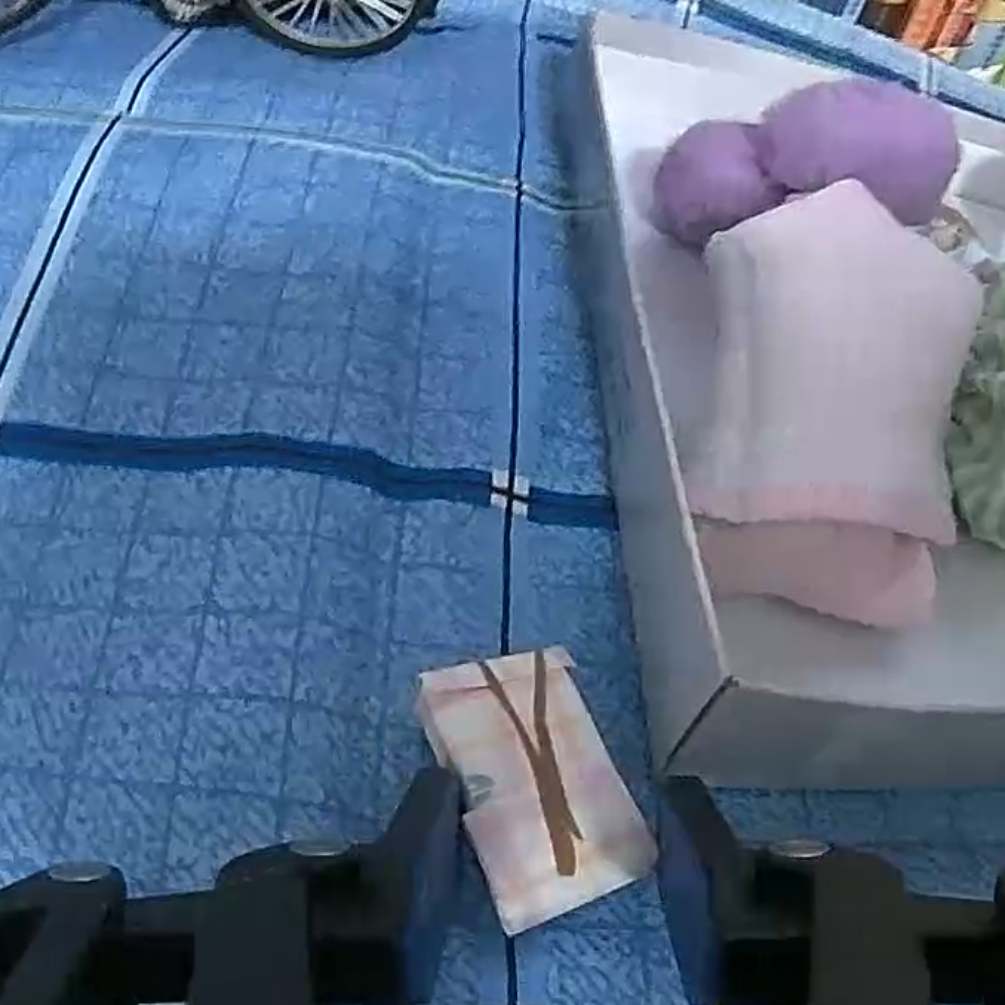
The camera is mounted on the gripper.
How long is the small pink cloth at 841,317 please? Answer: 83 millimetres.
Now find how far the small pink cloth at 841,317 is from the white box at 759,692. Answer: 72 millimetres.
